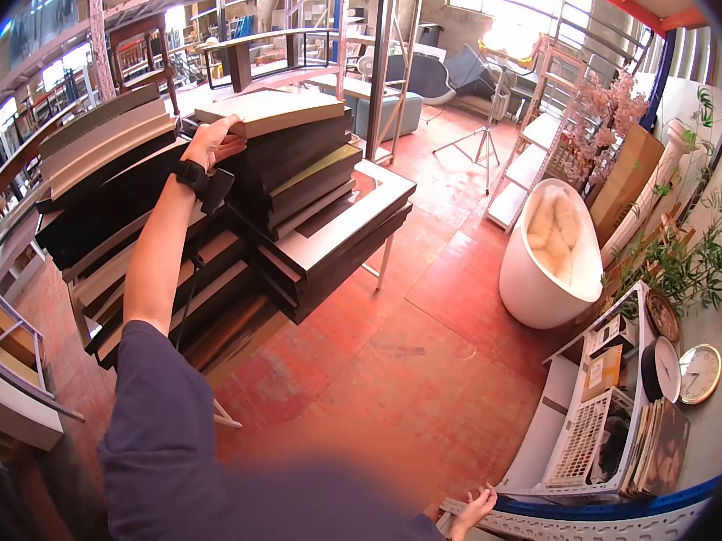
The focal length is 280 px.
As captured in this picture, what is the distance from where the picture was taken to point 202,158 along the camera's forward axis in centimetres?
33.2

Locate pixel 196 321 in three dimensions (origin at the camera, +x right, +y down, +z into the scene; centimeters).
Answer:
(-46.1, 14.6, 67.7)

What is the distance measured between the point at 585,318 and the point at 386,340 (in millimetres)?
1704

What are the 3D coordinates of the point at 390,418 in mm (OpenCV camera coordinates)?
(164, 816, 1380)

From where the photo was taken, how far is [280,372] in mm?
1525

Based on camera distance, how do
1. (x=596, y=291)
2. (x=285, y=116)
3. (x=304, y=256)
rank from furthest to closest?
(x=596, y=291) > (x=304, y=256) > (x=285, y=116)

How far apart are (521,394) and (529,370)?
194mm

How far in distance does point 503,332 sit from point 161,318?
1975 mm

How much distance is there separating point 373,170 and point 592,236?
202.3 cm

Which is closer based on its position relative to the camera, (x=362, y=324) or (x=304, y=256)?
(x=304, y=256)

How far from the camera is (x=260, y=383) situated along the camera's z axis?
4.810ft

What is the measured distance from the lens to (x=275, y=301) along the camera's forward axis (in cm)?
86.6

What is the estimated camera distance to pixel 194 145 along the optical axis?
0.316 m

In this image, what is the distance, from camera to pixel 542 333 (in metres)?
1.725

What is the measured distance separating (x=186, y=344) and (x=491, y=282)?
2.025 metres

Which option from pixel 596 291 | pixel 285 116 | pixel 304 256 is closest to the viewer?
pixel 285 116

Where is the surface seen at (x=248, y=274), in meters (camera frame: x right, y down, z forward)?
(-0.321, 0.013, 0.751)

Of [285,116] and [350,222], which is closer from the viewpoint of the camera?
[285,116]

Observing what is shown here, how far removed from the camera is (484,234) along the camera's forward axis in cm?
230.9

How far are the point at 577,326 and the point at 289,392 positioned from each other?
7.278ft

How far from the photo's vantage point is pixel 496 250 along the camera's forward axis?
2191 mm

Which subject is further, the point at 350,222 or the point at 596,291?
the point at 596,291

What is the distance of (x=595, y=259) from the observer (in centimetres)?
152.5
